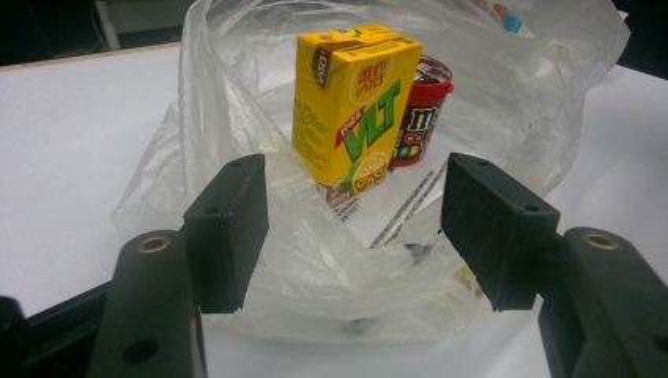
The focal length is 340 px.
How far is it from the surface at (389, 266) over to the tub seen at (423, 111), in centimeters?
13.8 cm.

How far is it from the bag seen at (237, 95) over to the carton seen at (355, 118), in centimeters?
7.6 cm.

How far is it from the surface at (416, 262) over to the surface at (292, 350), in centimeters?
7.4 cm.

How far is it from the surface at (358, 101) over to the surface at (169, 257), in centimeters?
14.6 cm.

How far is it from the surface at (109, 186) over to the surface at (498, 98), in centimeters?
32.9 cm.

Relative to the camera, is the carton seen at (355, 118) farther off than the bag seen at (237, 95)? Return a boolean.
True

